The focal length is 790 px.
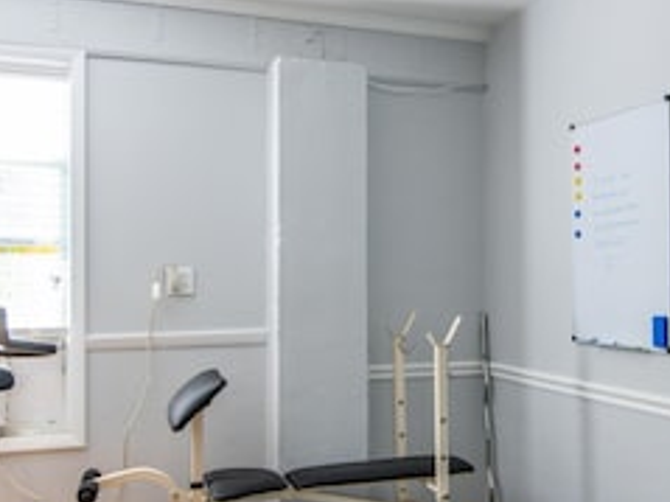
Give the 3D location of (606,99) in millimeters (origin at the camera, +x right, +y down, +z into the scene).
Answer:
(1046, -575, 2980)

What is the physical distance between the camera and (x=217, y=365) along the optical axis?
3556 mm

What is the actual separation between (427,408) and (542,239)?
1006mm

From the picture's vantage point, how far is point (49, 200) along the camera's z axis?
11.4ft

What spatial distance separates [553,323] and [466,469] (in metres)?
0.72

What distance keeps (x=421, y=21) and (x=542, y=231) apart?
47.0 inches

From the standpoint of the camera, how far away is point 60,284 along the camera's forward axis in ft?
11.3

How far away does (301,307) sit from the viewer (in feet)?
11.6

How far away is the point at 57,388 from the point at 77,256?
57 centimetres

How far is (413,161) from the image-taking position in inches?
152

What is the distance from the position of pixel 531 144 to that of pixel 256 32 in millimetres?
1337

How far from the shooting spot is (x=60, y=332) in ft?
11.3

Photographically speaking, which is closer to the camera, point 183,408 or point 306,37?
point 183,408

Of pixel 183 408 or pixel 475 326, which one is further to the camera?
pixel 475 326

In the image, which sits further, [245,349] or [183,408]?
[245,349]

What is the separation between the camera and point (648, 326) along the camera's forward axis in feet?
8.93

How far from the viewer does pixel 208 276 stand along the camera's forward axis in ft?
11.7

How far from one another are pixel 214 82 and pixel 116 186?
632 mm

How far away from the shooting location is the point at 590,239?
9.97ft

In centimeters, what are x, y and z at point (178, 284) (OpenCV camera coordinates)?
(-67, 15, 350)

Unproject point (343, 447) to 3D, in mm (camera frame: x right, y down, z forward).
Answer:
(48, 883, 3531)
